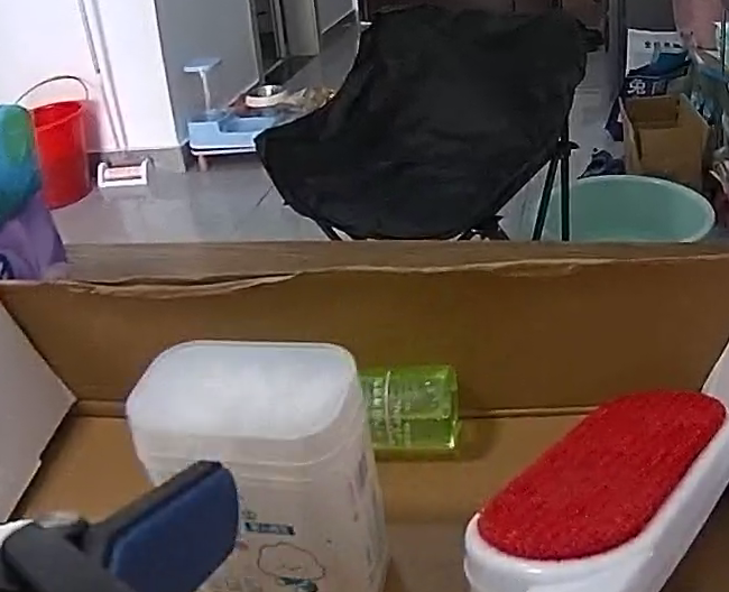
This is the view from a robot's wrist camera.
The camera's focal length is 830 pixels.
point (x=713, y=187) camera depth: 1.9 meters
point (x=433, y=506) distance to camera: 0.3 meters
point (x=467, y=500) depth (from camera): 0.3 meters
